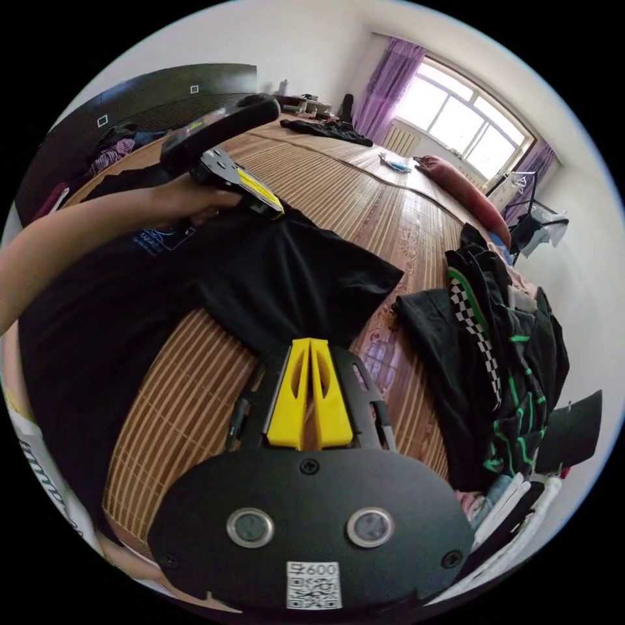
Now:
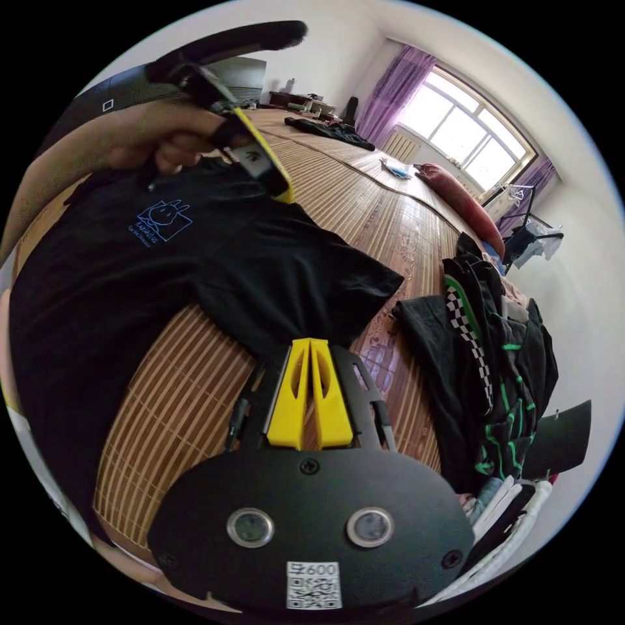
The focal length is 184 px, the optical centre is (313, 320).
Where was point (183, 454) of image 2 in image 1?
[189, 453]
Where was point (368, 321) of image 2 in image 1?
[368, 318]
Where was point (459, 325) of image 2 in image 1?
[464, 318]
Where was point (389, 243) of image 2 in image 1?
[389, 237]
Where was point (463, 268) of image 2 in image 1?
[466, 259]
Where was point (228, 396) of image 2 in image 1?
[231, 396]
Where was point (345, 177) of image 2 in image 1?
[343, 175]
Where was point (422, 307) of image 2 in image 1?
[424, 301]
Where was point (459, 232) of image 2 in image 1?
[462, 223]
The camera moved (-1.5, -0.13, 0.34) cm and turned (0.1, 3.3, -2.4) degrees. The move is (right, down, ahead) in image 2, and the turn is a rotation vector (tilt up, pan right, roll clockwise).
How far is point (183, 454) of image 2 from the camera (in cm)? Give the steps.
Same point in image 1: (189, 453)
Lens distortion: too large to triangulate
Depth by eye ≈ 14.3 cm
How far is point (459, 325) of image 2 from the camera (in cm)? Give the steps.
Same point in image 1: (464, 318)
Lens distortion: too large to triangulate
Depth by eye ≈ 29.9 cm
